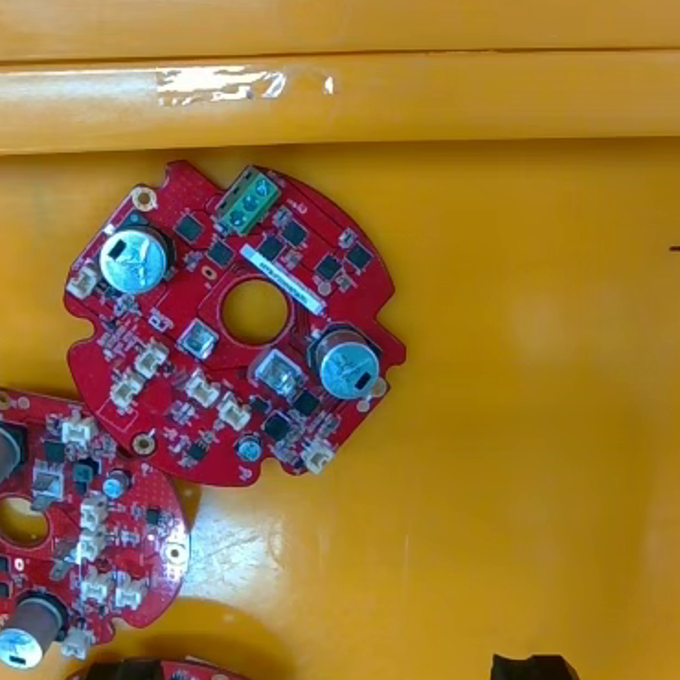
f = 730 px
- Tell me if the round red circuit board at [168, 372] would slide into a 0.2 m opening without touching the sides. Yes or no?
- Yes
